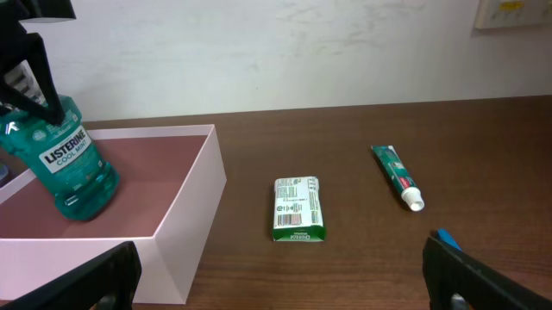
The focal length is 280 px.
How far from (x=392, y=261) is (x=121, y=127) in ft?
1.981

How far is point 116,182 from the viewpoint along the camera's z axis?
0.374 m

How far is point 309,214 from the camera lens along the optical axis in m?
0.302

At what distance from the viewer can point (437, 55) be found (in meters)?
0.540

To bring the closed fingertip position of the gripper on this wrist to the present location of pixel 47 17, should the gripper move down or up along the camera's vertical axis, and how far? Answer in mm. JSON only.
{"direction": "up", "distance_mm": 164}

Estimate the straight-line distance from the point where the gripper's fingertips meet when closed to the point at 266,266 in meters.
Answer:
0.206

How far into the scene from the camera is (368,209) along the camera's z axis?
341 mm

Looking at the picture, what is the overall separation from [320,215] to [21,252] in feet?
0.863

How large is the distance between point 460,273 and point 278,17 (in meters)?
0.538

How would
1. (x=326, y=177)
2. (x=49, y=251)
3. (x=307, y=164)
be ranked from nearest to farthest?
(x=49, y=251)
(x=326, y=177)
(x=307, y=164)

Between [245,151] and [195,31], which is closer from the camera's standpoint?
[245,151]

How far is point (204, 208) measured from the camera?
1.046 ft

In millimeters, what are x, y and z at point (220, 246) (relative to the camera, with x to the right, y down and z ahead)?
(-59, 104, 311)

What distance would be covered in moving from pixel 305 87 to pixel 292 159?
214 millimetres

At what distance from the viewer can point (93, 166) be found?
0.330m

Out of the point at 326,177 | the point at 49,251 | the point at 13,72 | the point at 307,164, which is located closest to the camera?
the point at 49,251

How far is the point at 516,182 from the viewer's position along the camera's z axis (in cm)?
35.9

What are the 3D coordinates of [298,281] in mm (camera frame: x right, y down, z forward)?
(24, 122, 268)

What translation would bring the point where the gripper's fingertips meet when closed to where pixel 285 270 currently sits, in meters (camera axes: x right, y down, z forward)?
(0.012, 0.082, 0.183)

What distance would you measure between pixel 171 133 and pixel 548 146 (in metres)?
0.554

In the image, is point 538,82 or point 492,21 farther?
point 538,82

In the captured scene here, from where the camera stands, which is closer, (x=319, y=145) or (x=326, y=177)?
(x=326, y=177)

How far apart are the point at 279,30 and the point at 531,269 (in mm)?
499

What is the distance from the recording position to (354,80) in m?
0.579

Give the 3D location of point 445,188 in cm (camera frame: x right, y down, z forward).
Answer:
(22.3, 4.4, 36.1)

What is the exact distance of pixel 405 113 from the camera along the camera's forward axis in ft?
1.816

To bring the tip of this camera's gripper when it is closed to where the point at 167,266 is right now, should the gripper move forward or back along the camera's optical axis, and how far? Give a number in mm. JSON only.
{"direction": "forward", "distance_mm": 131}
